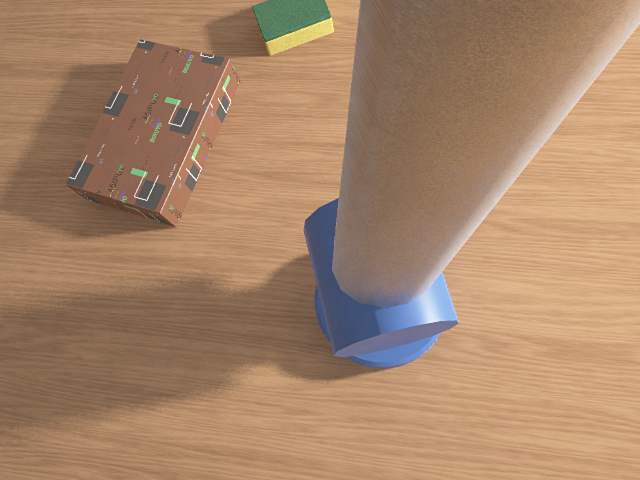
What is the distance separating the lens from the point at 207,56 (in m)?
0.655

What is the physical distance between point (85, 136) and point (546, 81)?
0.681 metres

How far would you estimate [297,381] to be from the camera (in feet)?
1.850

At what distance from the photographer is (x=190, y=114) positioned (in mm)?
632

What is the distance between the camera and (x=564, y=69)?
13.8cm

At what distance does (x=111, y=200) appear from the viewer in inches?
24.37

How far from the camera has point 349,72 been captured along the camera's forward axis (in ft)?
2.220

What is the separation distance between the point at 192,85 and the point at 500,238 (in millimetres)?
410

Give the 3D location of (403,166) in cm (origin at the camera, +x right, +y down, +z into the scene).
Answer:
(3.1, -2.8, 19.7)

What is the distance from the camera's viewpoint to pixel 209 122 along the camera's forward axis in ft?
2.116

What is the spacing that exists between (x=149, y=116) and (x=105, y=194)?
11.0 centimetres

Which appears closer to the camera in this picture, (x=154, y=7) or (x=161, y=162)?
(x=161, y=162)

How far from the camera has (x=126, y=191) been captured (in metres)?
0.610

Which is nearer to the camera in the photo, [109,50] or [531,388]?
[531,388]

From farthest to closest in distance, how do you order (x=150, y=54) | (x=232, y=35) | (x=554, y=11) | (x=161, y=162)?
1. (x=232, y=35)
2. (x=150, y=54)
3. (x=161, y=162)
4. (x=554, y=11)

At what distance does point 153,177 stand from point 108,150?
0.073 metres

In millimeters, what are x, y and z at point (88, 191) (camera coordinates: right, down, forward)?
(-274, -57, 617)
